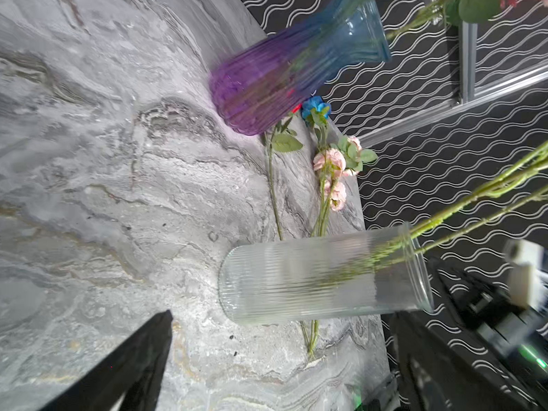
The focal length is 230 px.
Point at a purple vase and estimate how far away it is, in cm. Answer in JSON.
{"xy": [262, 81], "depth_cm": 29.1}
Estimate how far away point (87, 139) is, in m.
0.191
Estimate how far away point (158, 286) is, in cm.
20.9
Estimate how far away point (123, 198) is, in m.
0.202
